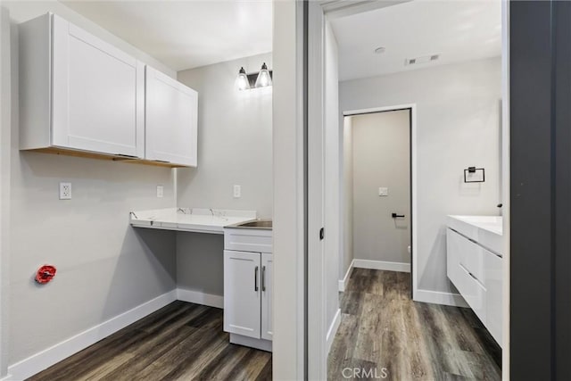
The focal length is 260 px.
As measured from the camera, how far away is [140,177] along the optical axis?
249 centimetres

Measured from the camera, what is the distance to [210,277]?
269 cm

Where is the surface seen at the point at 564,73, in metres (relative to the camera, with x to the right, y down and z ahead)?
(0.94, -0.39, 0.89)

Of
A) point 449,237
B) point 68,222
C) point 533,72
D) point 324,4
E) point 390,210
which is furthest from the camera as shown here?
point 390,210

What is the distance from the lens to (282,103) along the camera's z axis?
130 cm

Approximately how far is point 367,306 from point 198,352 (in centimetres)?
163

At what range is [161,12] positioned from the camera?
193cm

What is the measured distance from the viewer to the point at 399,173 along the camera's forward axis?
12.8ft

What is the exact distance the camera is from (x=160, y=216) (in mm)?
2619

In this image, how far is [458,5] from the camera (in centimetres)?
185

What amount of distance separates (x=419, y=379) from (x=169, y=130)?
2.63m

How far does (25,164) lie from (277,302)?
179 centimetres

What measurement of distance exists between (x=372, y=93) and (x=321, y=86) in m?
1.90

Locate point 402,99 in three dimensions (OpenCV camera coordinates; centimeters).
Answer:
(127, -99, 287)

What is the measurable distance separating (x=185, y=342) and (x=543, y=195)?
231 centimetres

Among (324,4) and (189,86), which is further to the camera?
(189,86)

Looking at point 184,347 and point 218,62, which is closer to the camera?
point 184,347

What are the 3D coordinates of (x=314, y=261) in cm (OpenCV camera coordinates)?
(15, 37, 137)

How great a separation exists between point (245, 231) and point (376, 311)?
1.56 m

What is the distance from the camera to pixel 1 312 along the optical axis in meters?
1.53

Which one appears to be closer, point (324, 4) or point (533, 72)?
point (533, 72)

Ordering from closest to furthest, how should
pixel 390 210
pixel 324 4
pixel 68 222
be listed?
pixel 324 4 → pixel 68 222 → pixel 390 210

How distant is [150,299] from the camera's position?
2537 mm
